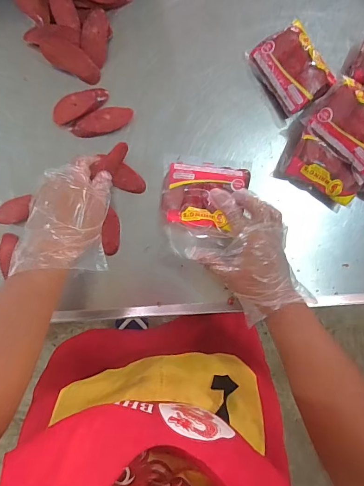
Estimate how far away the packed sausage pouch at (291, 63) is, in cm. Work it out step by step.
Edges: (268, 36), (309, 104)
Actual span ≈ 13.4 cm
Apparent span = √((309 − 268)² + (104 − 36)²) = 79 px
Focal length ≈ 350 px
Distance = focal length × actual span / apparent span = 350 × 13.4 / 79 = 59.4 cm
